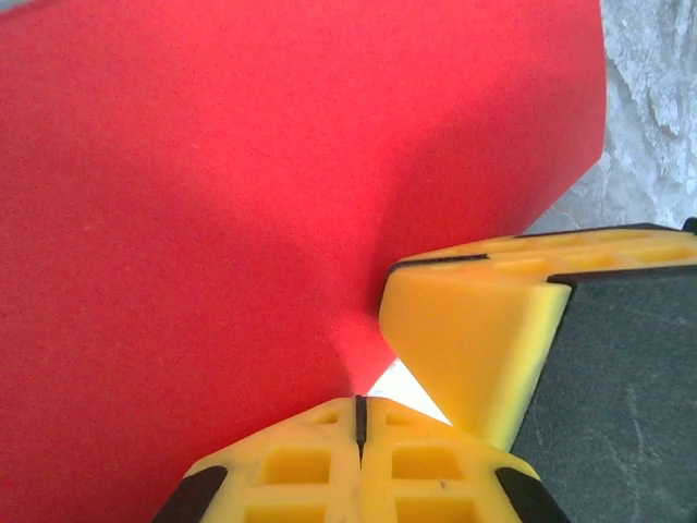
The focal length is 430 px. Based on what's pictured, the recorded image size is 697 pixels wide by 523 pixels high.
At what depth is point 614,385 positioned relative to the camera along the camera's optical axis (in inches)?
2.61

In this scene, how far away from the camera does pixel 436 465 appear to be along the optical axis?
0.07 m

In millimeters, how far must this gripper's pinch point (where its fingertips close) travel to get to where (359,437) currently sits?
22

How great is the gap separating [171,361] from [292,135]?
0.140ft

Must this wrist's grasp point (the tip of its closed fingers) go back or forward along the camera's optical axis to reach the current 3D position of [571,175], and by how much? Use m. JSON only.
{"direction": "forward", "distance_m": 0.049}

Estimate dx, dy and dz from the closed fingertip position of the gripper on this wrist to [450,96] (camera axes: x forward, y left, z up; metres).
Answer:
(0.008, -0.022, 0.074)

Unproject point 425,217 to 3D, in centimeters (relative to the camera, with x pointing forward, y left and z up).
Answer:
(10.2, -1.7, 1.1)

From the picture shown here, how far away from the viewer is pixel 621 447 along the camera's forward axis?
0.07 m

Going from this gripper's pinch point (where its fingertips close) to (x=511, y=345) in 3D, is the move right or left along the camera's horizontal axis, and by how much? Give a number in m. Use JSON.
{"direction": "right", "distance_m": 0.024}

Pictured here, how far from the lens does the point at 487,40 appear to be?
10.7cm

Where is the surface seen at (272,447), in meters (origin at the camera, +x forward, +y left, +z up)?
(0.069, 0.013, -0.030)

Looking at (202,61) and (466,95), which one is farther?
(466,95)

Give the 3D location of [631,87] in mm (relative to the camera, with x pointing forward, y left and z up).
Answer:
(159, -104, 65)

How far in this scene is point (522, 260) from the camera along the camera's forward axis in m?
0.08

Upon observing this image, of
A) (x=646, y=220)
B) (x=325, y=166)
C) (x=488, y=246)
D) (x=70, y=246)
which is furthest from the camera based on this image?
(x=646, y=220)

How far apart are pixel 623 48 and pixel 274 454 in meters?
0.17

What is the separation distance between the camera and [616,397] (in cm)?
6.7

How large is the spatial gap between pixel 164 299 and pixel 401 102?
0.06m

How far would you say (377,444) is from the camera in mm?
70

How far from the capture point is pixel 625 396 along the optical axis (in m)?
0.07

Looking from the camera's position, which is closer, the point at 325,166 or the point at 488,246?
the point at 325,166

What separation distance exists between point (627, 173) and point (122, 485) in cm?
19.2

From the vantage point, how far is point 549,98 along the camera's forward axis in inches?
4.90

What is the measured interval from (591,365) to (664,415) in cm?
1.3

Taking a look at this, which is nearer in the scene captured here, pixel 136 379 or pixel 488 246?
pixel 136 379

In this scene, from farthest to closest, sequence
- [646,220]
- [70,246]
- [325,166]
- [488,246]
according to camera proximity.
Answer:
[646,220]
[488,246]
[325,166]
[70,246]
